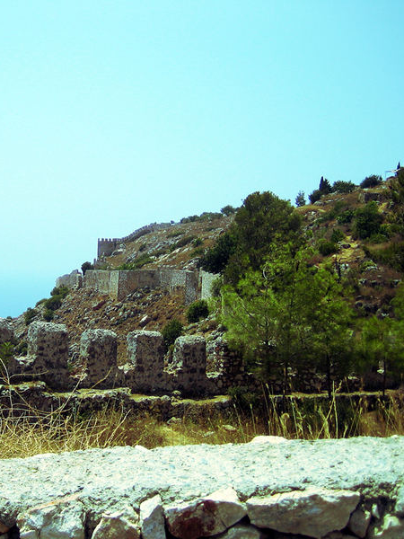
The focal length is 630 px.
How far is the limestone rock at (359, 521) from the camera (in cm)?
385.2
